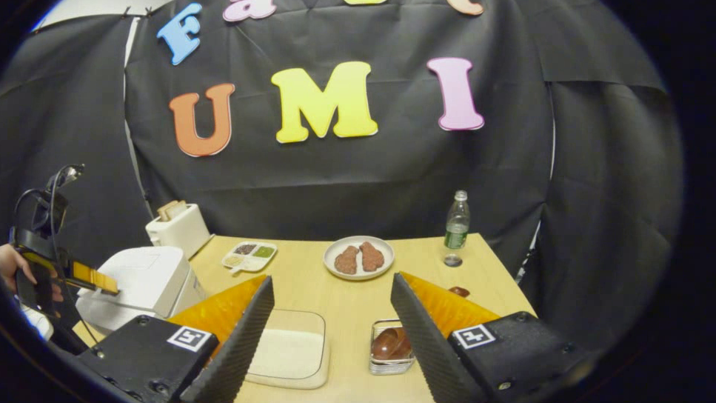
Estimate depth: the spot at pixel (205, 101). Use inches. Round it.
27 inches

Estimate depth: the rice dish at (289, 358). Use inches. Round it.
13 inches

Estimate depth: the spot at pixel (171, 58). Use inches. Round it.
23 inches

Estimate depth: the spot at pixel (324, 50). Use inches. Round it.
26 inches

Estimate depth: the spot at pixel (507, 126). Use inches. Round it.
29 inches

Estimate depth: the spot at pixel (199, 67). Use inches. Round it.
25 inches

